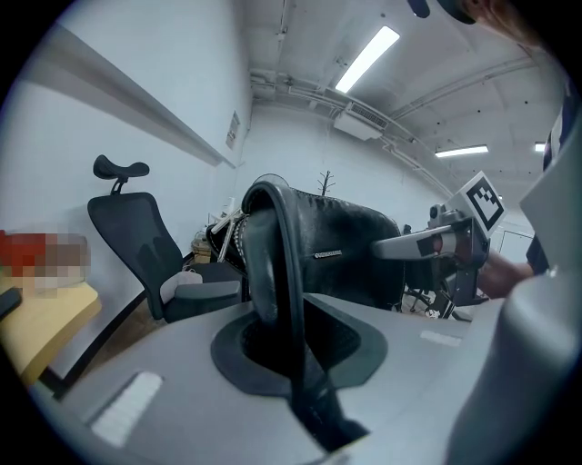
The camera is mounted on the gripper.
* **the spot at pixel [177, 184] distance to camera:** 1.087 metres.
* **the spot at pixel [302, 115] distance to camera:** 2.366 metres.
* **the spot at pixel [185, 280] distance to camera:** 0.572 metres.
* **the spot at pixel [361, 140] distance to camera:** 2.663 metres.
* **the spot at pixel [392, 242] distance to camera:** 0.141 metres.
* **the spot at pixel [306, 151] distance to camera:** 2.560 metres.
